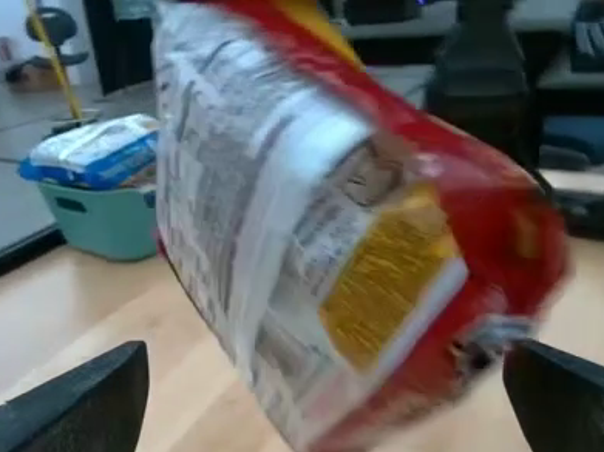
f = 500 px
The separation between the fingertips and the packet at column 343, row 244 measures 3.5cm.
